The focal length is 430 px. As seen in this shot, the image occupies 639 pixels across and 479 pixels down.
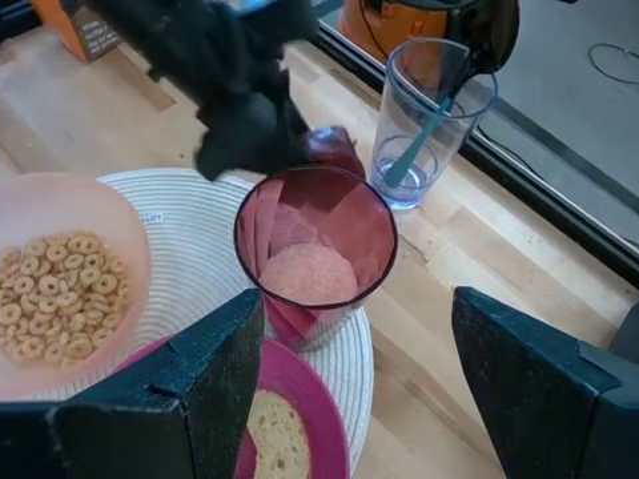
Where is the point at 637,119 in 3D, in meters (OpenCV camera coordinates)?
(1.287, -0.488, 1.751)

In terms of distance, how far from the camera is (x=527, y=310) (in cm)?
40.8

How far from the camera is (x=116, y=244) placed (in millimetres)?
379

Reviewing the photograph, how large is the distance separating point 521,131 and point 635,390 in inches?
72.12

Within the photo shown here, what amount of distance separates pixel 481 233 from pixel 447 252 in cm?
4.4

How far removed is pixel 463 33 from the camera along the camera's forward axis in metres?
0.330

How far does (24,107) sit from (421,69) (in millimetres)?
415

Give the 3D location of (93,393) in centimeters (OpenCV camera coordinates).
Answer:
(-3.1, 2.1, 6.0)

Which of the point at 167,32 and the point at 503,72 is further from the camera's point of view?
the point at 503,72

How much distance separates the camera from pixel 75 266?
0.366 meters

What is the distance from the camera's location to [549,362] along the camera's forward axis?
0.070 m

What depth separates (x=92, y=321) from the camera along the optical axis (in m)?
0.343

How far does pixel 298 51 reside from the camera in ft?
1.784

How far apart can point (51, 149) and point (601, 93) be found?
2.057 metres

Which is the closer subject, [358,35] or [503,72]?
[358,35]

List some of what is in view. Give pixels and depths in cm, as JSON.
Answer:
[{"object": "translucent pink cup", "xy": [314, 253], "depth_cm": 33.0}]

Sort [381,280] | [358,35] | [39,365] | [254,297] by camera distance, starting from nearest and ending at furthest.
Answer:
[254,297], [381,280], [39,365], [358,35]

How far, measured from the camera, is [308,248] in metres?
0.331
